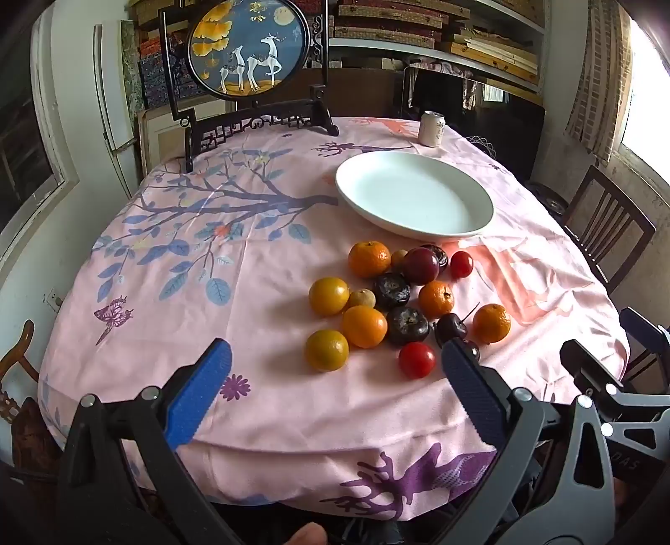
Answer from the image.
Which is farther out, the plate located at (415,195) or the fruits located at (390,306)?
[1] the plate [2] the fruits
1

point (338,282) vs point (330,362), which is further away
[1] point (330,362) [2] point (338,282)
2

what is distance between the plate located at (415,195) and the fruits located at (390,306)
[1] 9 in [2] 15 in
1

